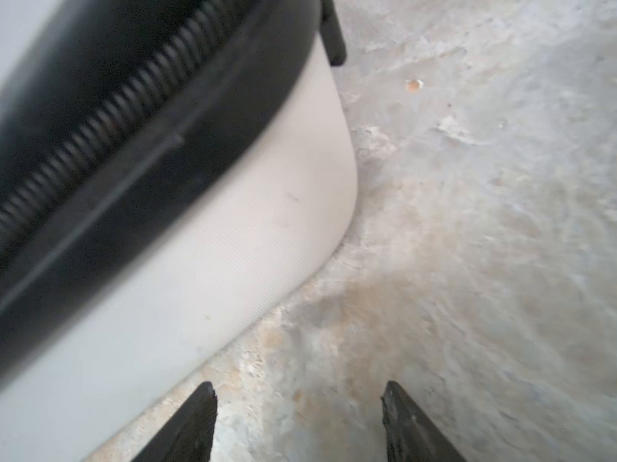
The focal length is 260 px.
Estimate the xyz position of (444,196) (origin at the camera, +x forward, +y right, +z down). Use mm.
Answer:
(125, 62, -14)

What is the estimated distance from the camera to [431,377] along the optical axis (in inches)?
3.87

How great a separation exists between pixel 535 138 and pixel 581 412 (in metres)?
0.096

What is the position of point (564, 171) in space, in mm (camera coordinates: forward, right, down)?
(109, 98, -21)

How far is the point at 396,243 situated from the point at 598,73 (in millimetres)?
101

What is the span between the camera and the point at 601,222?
0.319ft

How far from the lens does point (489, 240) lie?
0.110m

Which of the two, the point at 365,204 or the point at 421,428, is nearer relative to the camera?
the point at 421,428

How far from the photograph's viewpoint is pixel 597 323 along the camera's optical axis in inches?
3.41

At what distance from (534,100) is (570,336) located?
9.4 centimetres

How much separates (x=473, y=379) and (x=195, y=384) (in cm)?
14.0

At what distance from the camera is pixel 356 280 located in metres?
0.127

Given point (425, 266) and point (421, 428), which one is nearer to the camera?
point (421, 428)

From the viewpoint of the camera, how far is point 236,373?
0.444ft

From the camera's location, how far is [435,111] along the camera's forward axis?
5.75 inches

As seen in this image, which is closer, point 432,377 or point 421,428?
point 421,428

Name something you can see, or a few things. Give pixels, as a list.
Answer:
- luggage (216, 280)

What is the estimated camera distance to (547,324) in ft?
0.300
